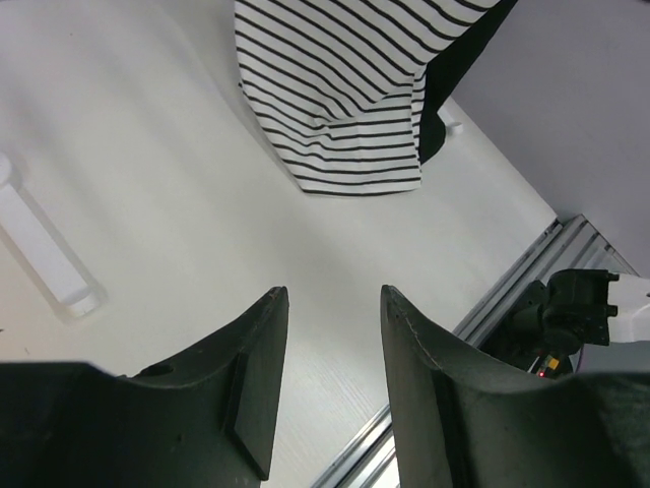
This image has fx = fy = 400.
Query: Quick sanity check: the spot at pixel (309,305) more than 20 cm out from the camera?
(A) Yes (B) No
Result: (A) Yes
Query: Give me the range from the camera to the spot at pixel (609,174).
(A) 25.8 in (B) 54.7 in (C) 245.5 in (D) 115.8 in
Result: (A) 25.8 in
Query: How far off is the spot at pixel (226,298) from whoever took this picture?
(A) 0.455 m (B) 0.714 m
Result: (A) 0.455 m
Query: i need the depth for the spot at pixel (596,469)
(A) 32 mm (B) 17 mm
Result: (A) 32 mm
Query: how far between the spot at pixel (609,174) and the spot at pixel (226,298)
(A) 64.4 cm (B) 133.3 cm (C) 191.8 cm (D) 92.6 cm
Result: (A) 64.4 cm
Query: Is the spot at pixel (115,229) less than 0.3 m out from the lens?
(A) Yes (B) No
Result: (B) No
